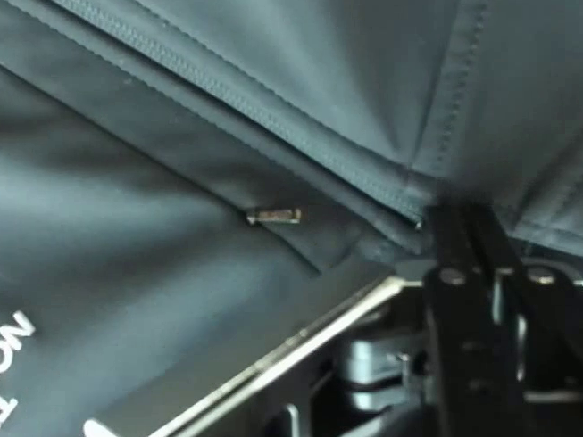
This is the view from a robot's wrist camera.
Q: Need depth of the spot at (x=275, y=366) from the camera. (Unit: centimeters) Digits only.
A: 10.9
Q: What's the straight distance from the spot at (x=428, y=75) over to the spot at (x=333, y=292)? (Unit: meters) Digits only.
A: 0.069
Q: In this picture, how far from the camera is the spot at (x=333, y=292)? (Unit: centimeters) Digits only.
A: 12.7
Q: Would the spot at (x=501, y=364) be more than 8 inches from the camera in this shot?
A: No
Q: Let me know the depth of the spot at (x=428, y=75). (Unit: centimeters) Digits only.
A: 16.5
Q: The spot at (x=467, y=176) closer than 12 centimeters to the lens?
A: No
